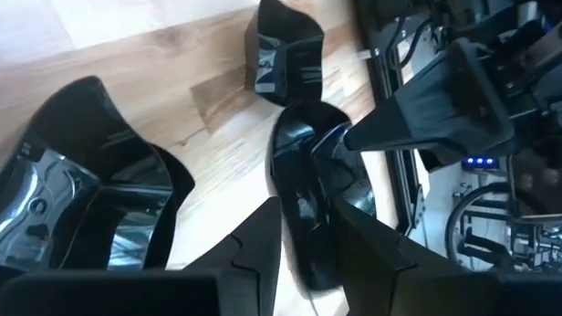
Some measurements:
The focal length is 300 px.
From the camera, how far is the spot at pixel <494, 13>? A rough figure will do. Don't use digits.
One hundred fifty-six millimetres.
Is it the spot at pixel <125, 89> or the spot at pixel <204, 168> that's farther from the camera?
The spot at pixel <204, 168>.
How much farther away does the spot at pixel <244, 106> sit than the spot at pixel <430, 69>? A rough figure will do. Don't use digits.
Ninety-five millimetres.
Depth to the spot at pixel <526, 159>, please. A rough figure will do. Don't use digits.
One hundred seventy-four millimetres.
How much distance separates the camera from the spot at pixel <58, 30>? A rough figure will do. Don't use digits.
One hundred sixty-four millimetres.
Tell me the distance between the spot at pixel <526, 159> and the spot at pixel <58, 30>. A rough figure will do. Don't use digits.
Two hundred eighty millimetres.
